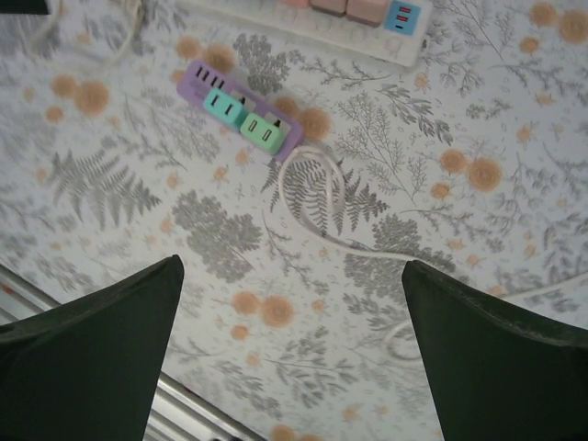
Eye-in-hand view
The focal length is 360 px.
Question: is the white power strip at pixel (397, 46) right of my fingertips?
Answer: yep

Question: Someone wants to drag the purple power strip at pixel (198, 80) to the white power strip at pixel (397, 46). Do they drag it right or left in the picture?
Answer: right

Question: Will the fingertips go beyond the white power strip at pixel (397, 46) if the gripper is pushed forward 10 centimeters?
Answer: nope

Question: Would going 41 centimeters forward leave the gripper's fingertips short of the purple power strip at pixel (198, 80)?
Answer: nope

